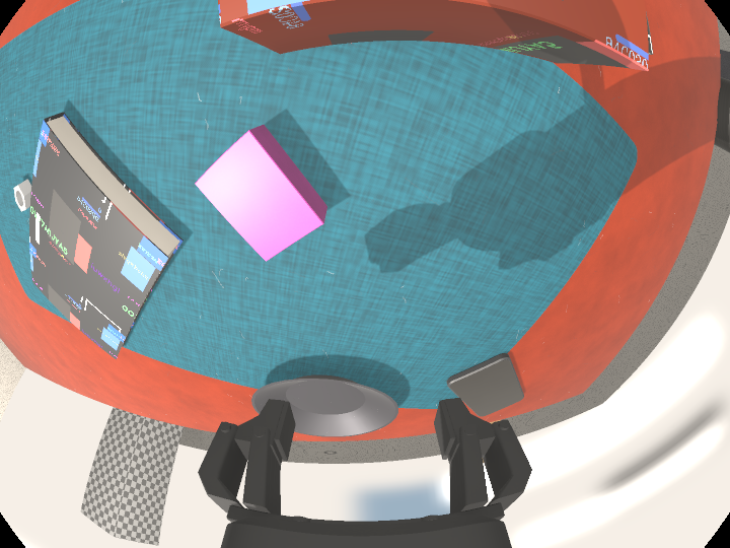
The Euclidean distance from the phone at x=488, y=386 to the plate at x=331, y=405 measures 17.7 cm.
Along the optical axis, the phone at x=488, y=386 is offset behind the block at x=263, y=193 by 14.9 cm.
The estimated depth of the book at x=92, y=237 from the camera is 11.9 cm.
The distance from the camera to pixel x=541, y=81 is 9.8 cm.
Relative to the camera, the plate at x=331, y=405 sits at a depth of 27.8 cm.
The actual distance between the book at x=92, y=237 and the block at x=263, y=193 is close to 14.3 cm.
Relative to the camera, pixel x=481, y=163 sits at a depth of 13.0 cm.
